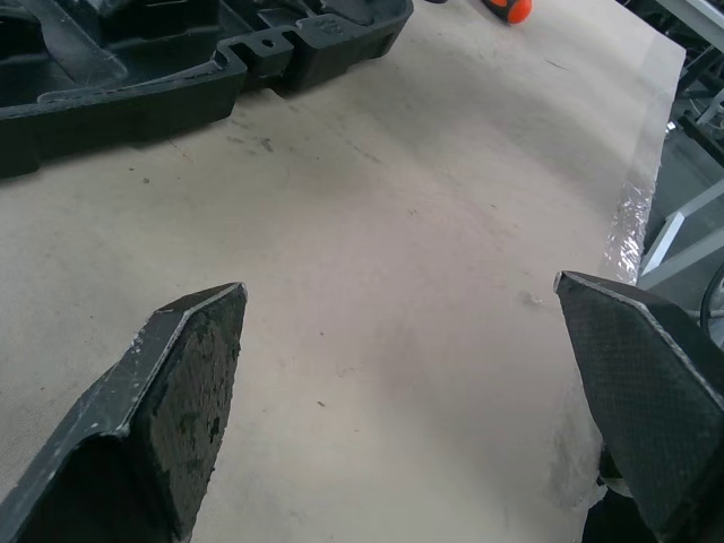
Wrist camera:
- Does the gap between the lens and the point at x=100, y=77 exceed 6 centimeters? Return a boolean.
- True
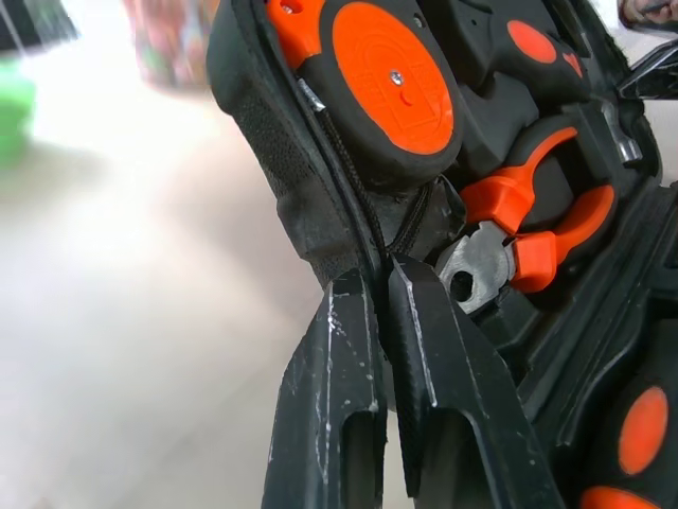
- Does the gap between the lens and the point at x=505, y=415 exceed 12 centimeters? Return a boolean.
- False
